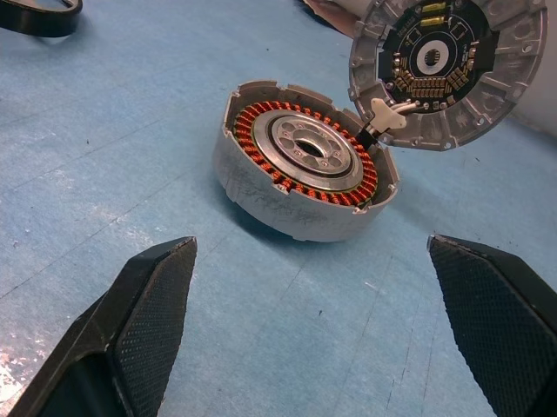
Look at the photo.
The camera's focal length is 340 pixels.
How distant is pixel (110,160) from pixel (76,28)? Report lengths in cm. 12.0 cm
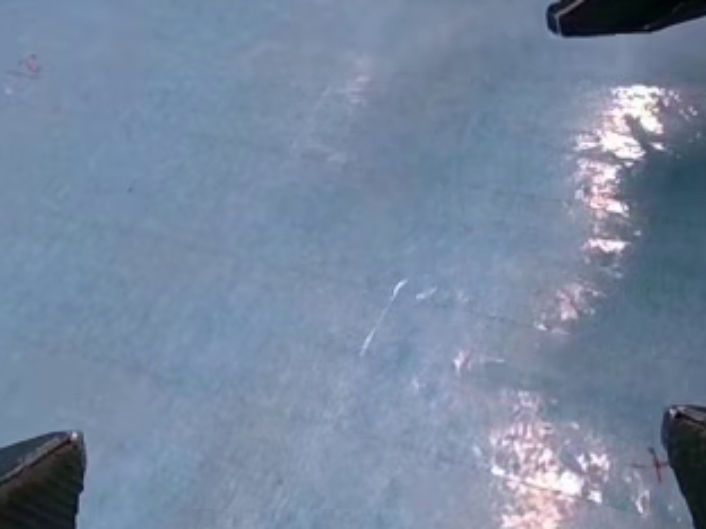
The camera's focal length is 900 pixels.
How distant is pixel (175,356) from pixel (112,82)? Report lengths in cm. 9.8 cm
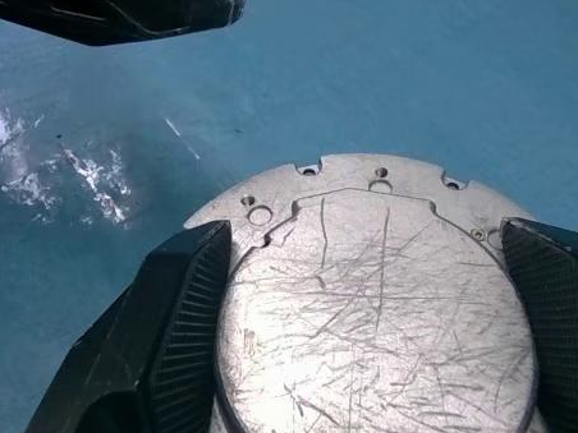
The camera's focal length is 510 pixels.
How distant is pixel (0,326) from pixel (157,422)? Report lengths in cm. 8.9 cm
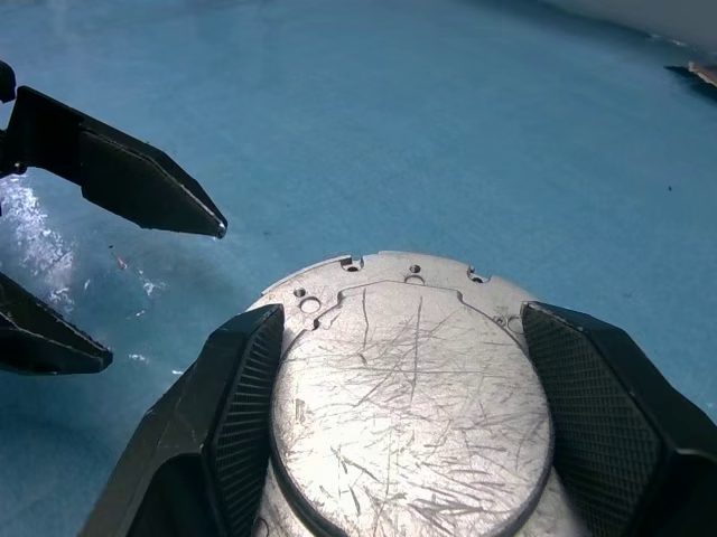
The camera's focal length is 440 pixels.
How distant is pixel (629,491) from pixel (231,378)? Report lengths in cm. 6.3 cm
